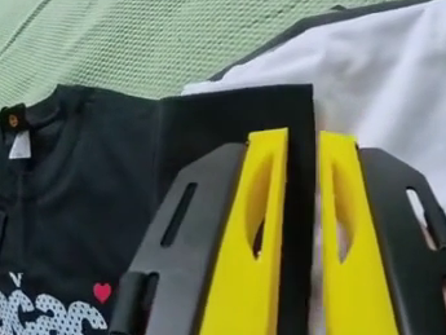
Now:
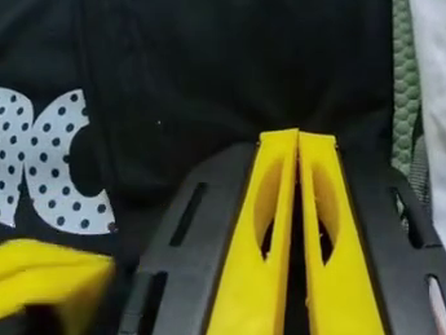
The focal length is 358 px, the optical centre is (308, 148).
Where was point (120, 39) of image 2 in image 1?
[85, 273]
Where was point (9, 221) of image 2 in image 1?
out of view
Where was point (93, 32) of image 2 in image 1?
[75, 269]
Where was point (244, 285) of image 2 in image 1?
moved
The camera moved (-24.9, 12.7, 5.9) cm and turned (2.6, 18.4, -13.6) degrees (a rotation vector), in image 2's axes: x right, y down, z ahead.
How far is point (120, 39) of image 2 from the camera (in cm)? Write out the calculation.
Same point in image 1: (85, 273)
Lens distortion: too large to triangulate
Estimated depth ≈ 16.0 cm
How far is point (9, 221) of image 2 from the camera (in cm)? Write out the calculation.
Same point in image 1: out of view, so can't triangulate
Estimated depth ≈ 13.3 cm
